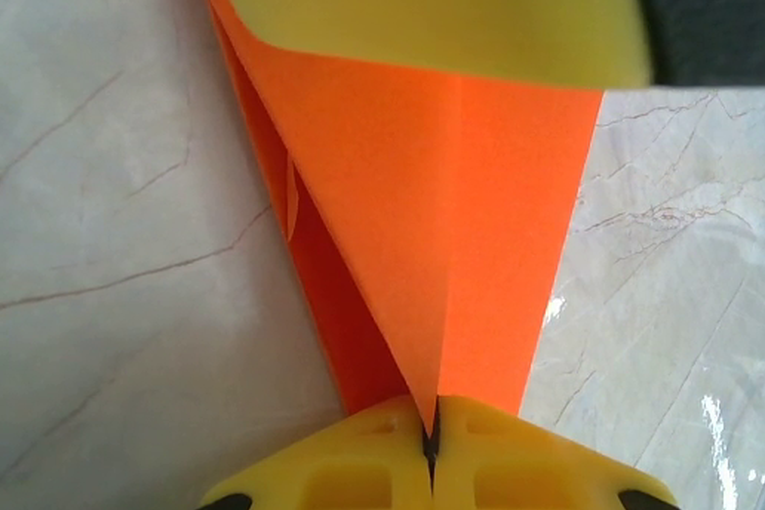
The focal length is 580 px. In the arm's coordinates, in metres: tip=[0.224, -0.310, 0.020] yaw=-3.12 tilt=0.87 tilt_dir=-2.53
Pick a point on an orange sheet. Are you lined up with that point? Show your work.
Orange sheet: at (424, 186)
Where the gripper would land if lowered straight down: (410, 421)
Gap right in the image ≈ -0.003 m
Gap up in the image ≈ 0.038 m
Image right, in the arm's axes = (cos(yaw), sin(yaw)) = (cos(-3.12), sin(-3.12)) = (-1.000, -0.022)
Image up, in the arm's axes = (-sin(yaw), cos(yaw)) = (0.022, -1.000)
Move = gap right × image right + gap up × image up = -0.003 × (-1.000, -0.022) + 0.038 × (0.022, -1.000) = (0.004, -0.038) m
New position = tip + move = (0.224, -0.310) + (0.004, -0.038) = (0.228, -0.348) m
Distance to move = √(0.004² + (-0.038)²) = 0.038 m
Lined up (within 0.02 m)? 0.038 ≥ 0.02, so no
